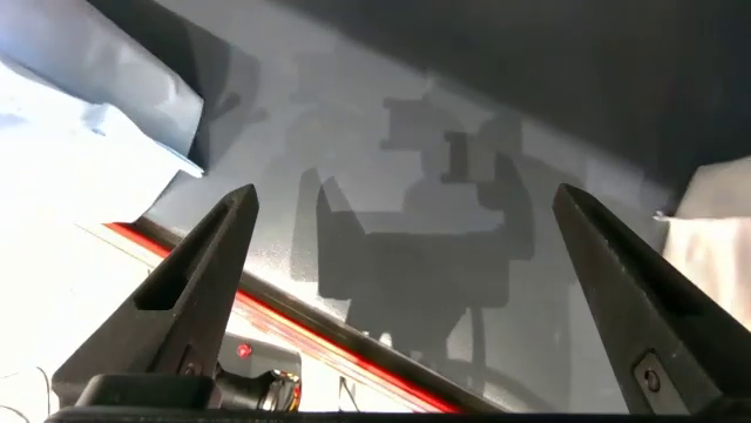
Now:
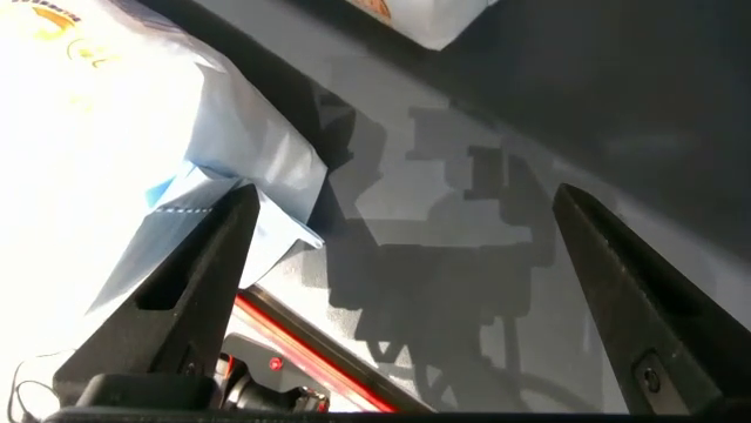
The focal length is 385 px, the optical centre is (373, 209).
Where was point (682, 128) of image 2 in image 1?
[520, 21]
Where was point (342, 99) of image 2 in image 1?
[202, 26]
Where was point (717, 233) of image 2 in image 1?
[556, 112]
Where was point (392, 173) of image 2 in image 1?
[255, 90]
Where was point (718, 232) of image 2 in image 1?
[557, 111]
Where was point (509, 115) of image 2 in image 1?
[361, 24]
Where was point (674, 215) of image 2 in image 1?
[517, 100]
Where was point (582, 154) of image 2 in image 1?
[431, 53]
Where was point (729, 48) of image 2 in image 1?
out of view
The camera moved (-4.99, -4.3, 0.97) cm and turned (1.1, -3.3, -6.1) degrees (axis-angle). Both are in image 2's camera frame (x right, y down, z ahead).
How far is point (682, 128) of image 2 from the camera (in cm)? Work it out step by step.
Same point in image 1: (520, 21)
Lens distortion: small
Corrected for the turn = (520, 21) rotated by (-1.1, 3.3, 6.1) degrees = (564, 43)
Disparity in x = 564 - 682 = -118 px
Pixels from centre = 564 - 373 = 191 px
Depth = (focal length * move right - pixels from centre * move ahead) / disparity = (385 * (-4.99) - 191 * 0.97) / (-118) = (-1921.15 - 185.27) / (-118) = -2106.42 / (-118) = 17.9 cm
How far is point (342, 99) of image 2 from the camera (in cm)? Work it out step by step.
Same point in image 1: (202, 26)
Lens distortion: small
Corrected for the turn = (202, 26) rotated by (-1.1, 3.3, 6.1) degrees = (248, 23)
Disparity in x = 248 - 342 = -94 px
Pixels from centre = 248 - 373 = -125 px
Depth = (focal length * move right - pixels from centre * move ahead) / disparity = (385 * (-4.99) - (-125) * 0.97) / (-94) = (-1921.15 - (-121.25)) / (-94) = -1799.9 / (-94) = 19.1 cm
